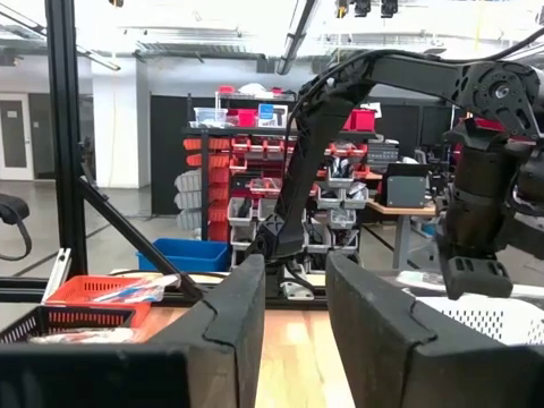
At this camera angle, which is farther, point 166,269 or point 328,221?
point 328,221

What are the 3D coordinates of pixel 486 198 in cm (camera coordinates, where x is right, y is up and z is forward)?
(22.4, 0.5, 38.6)

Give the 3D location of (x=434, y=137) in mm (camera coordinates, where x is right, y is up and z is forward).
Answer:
(2120, 867, 4834)

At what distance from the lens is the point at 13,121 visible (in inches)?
193.41

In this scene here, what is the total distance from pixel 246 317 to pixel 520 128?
1.223ft

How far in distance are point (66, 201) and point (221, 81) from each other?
4955 mm

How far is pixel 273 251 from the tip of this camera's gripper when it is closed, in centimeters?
53.5

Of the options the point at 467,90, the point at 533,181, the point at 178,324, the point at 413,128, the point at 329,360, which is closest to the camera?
the point at 178,324

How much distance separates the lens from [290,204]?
61.8cm

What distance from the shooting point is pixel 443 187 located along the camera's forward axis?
2.550m

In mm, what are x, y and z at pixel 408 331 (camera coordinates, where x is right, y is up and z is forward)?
(23, -21, 62)

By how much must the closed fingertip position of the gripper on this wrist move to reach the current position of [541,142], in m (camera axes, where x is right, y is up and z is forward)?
(0.241, 0.076, 0.233)

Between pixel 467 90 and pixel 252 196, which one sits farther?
pixel 252 196

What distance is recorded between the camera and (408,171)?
2239mm

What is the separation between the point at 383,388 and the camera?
0.224ft

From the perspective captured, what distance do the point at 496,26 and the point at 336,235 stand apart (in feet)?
11.898

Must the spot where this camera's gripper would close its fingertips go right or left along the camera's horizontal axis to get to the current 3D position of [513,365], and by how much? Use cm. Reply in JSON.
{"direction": "right", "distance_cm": 1.9}

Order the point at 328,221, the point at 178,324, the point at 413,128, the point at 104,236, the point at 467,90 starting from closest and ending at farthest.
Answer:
1. the point at 178,324
2. the point at 467,90
3. the point at 328,221
4. the point at 104,236
5. the point at 413,128

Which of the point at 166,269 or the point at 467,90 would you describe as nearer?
the point at 467,90

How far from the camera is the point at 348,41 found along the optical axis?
182.36 inches

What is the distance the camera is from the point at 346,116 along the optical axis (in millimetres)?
554

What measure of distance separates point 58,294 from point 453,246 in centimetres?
58.7

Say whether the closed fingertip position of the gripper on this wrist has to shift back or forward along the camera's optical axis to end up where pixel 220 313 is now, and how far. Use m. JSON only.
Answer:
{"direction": "back", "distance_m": 0.042}

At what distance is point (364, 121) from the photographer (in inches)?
89.54

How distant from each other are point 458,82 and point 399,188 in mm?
1931

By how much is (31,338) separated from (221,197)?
2.119 meters

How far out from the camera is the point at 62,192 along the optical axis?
61.8 cm
